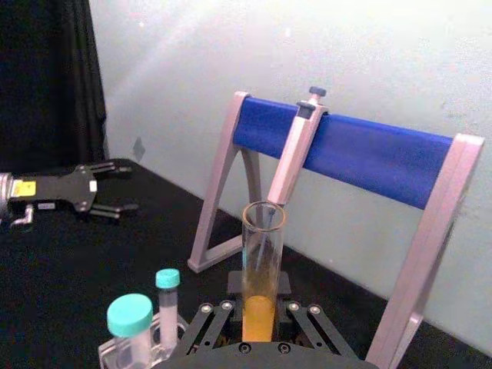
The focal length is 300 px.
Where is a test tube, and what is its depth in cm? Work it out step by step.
Pixel: (131, 311)
Endpoints: (109, 331), (149, 331)
Apparent span = 149 − 109 = 40 px
Real span ≈ 3.0 cm
Depth = focal length × real span / apparent span = 300 × 3.0 / 40 = 22.5 cm
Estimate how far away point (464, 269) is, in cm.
37.5
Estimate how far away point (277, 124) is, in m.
0.381
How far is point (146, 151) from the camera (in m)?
0.843
